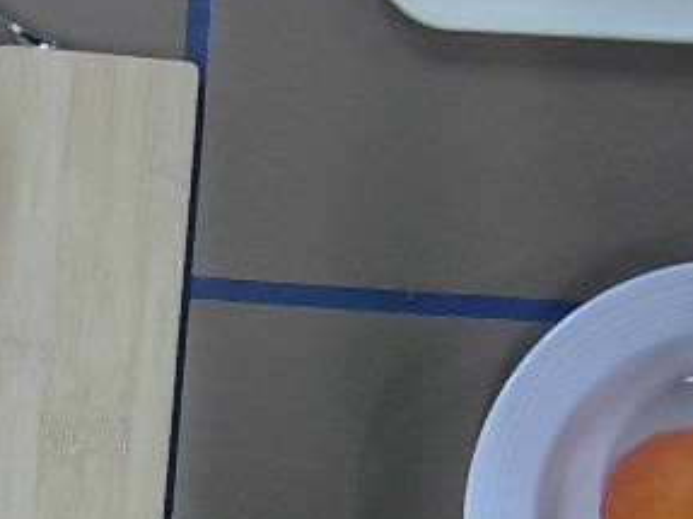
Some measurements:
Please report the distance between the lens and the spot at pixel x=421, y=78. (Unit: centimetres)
50.3 centimetres

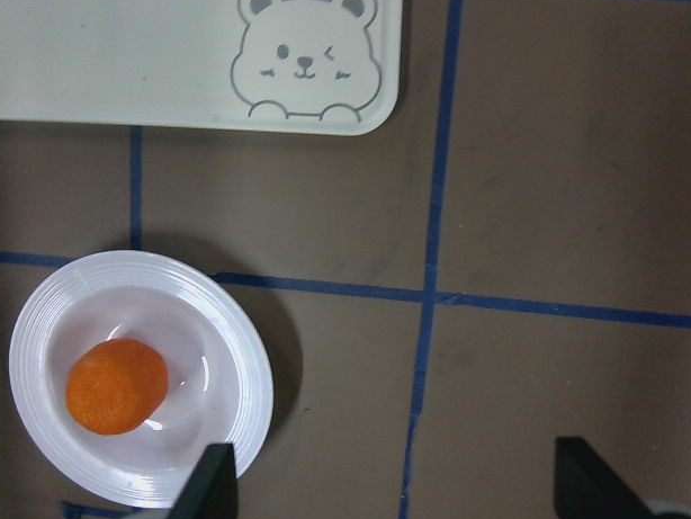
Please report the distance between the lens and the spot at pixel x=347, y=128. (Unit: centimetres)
40.4 centimetres

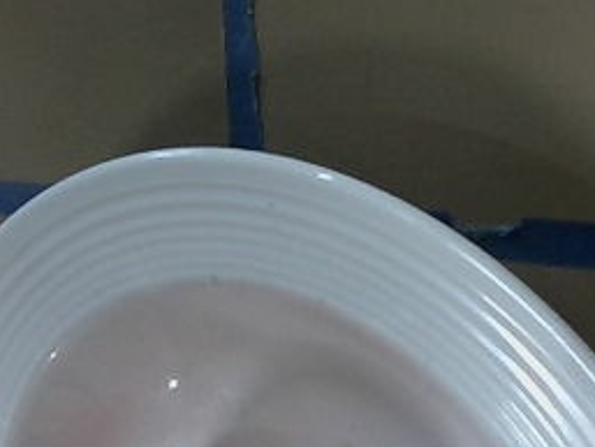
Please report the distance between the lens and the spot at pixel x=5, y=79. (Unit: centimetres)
30.5 centimetres

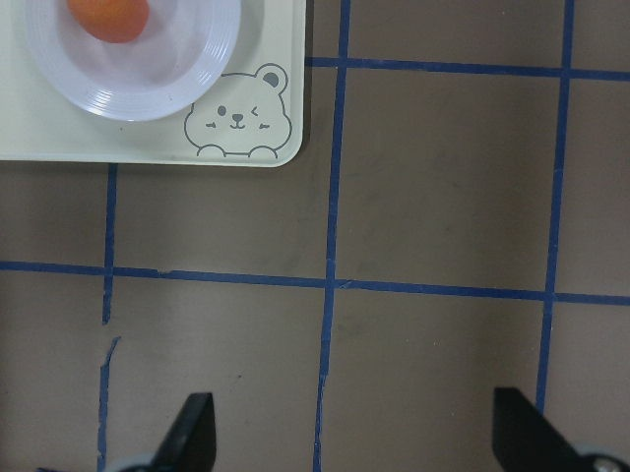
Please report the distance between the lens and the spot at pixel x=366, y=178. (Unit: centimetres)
49.7 centimetres

